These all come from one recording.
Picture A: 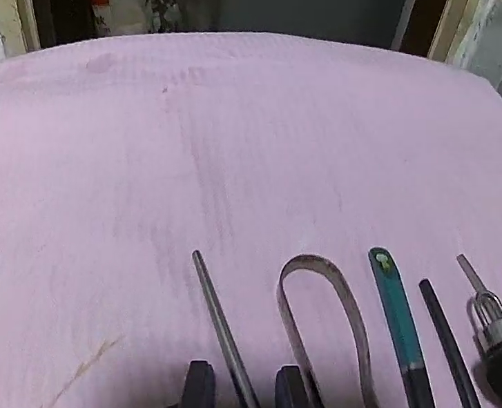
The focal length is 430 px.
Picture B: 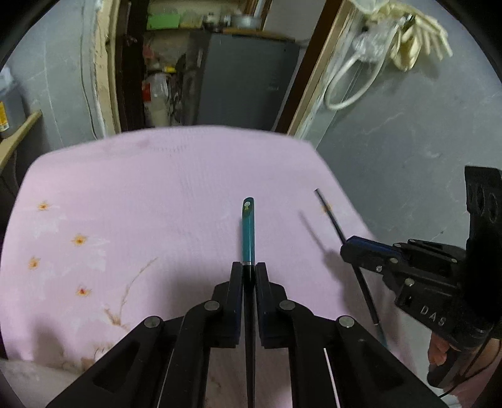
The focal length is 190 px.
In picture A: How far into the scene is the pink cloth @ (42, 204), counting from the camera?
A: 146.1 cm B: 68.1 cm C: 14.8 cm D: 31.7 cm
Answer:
C
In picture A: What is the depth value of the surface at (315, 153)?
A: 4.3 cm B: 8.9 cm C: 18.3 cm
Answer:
C
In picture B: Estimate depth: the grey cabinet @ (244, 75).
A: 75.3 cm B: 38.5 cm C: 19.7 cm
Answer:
A
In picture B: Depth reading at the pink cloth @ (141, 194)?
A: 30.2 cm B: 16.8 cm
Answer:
B
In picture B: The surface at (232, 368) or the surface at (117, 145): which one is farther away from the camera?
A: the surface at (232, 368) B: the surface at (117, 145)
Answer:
B
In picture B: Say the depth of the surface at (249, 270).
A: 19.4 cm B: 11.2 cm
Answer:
B
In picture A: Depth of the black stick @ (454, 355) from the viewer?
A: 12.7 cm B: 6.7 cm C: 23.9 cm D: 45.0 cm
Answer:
A
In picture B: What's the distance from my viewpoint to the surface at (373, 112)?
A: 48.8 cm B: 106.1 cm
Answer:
A
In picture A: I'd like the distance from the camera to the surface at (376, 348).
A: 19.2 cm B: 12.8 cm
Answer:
B
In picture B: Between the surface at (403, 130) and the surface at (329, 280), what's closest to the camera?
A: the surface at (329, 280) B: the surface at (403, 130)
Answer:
A
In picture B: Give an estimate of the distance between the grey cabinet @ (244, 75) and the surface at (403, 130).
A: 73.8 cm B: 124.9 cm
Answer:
A
